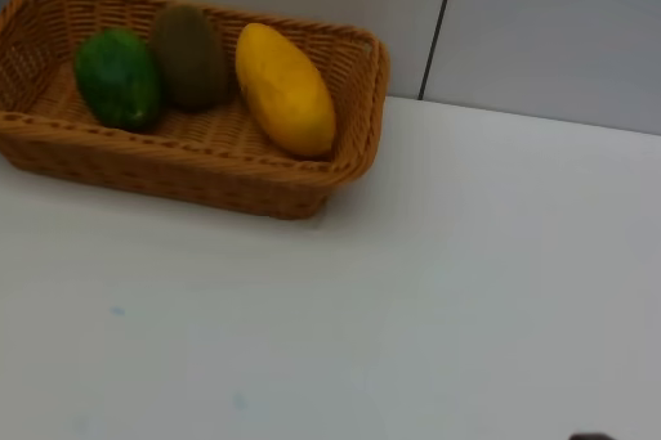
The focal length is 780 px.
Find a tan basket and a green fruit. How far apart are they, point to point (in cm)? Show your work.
Tan basket: pixel (9, 88), depth ≈ 60.0 cm
Green fruit: pixel (116, 72), depth ≈ 57.6 cm
Difference in the image plane ≈ 8.6 cm
Depth difference = 60.0 - 57.6 = 2.4 cm
Total distance = sqrt(difference in the image plane^2 + depth difference^2) = sqrt(8.6^2 + 2.4^2) = 8.9 cm
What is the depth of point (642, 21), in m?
0.600
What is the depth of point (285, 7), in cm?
65.0
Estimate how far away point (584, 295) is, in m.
0.539
